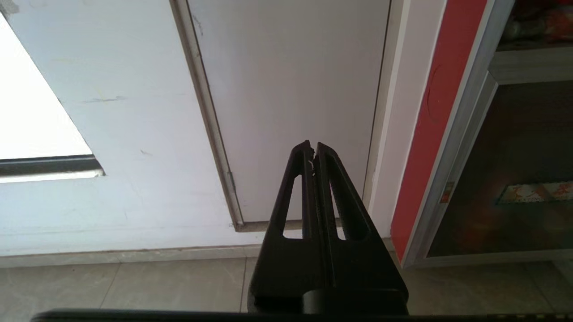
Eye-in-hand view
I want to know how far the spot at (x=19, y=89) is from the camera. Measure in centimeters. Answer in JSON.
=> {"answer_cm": 89.7}
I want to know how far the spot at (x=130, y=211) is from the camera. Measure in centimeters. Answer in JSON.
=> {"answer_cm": 115.3}
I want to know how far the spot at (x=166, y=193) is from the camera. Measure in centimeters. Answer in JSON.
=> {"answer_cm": 108.5}
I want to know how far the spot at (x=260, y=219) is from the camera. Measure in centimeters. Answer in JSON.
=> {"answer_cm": 123.0}
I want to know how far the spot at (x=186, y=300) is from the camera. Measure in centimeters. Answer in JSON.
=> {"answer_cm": 119.7}
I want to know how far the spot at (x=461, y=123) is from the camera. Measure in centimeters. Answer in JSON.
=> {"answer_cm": 67.0}
